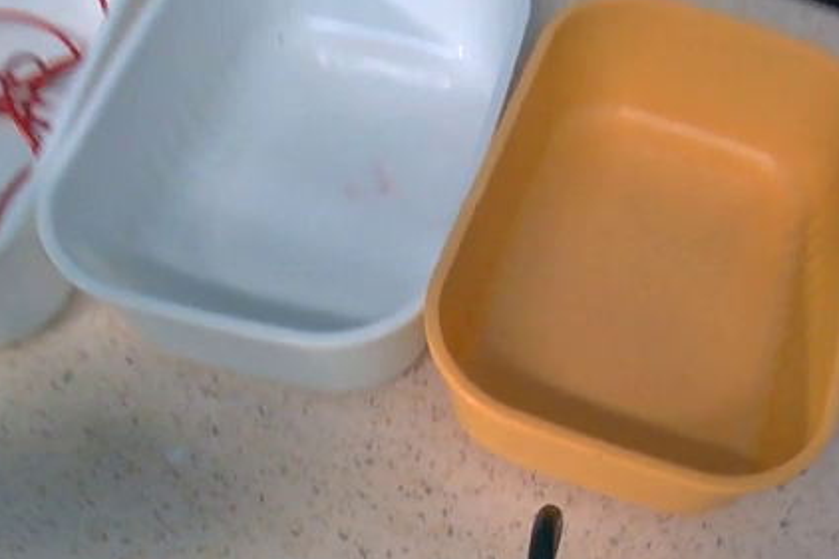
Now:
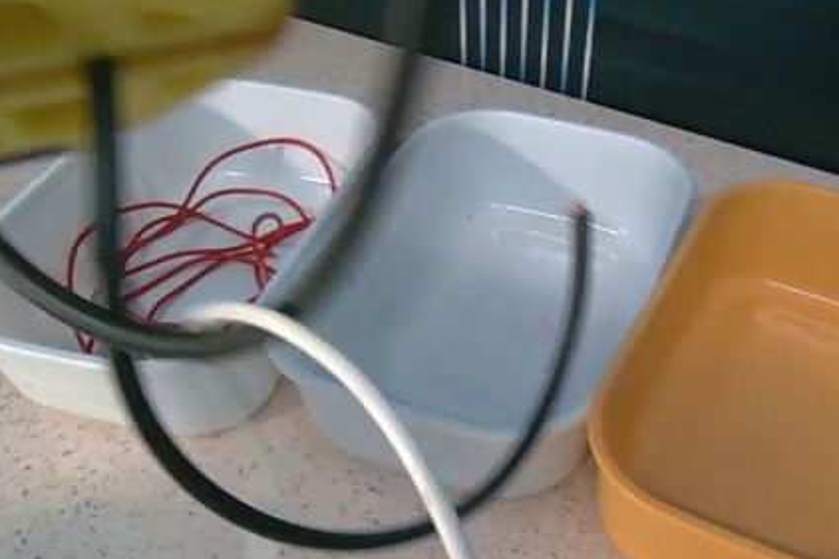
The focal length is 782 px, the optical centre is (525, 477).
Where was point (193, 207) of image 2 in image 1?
out of view
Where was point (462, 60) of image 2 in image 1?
out of view
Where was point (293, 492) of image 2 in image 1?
[117, 404]
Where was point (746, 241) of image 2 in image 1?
[595, 66]
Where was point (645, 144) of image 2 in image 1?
out of view
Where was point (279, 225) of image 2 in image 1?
[41, 68]
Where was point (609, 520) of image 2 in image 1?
[460, 414]
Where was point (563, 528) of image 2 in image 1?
[416, 416]
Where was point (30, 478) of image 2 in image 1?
out of view
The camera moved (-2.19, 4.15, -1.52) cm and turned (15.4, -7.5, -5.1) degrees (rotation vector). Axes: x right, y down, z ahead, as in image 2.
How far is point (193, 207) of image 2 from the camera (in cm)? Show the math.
Match in image 1: out of view, so can't triangulate
Estimated depth ≈ 48.9 cm
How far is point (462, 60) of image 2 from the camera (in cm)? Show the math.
Match in image 1: out of view, so can't triangulate
Estimated depth ≈ 63.5 cm
